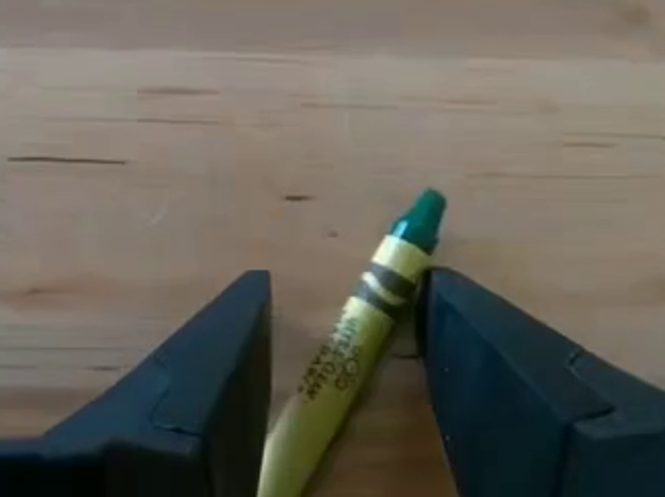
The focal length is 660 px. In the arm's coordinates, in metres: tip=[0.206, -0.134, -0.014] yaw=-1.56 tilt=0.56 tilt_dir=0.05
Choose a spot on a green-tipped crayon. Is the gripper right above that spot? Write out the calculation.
Green-tipped crayon: pixel (355, 348)
Spot straight below the gripper: (342, 295)
Error right in the picture ≈ 0.002 m
Error up in the picture ≈ -0.008 m
Picture right, in the arm's axes = (cos(yaw), sin(yaw)) = (cos(-1.56), sin(-1.56)) = (0.011, -1.000)
Picture up, in the arm's axes = (-sin(yaw), cos(yaw)) = (1.000, 0.011)
Move = error right * picture right + error up * picture up = 0.002 * (0.011, -1.000) + (-0.008) * (1.000, 0.011) = (-0.008, -0.002) m
New position = tip + move = (0.206, -0.134) + (-0.008, -0.002) = (0.198, -0.136) m
Distance to move = sqrt((-0.008)^2 + (-0.002)^2) = 0.008 m
Lined up (within 0.02 m)? 0.008 < 0.02, so yes
